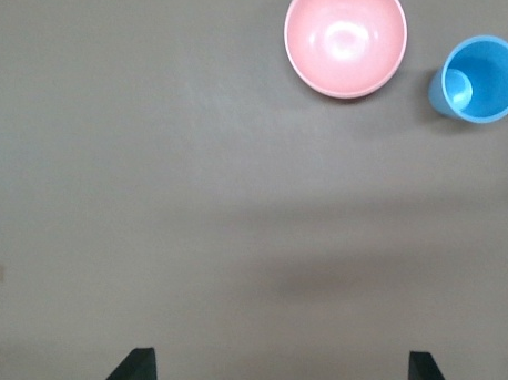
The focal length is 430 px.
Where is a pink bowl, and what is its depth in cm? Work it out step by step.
Position in the image: (345, 24)
Edge pixels: (284, 33), (406, 33)
Size in the image = 406 − 284 = 122 px
Real size ≈ 13.7 cm
Depth = focal length × real size / size in the image = 430 × 13.7 / 122 = 48.3 cm
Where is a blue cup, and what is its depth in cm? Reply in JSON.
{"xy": [478, 86], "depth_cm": 51.3}
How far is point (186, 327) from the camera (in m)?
0.572
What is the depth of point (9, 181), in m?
0.547
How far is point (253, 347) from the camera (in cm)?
57.7
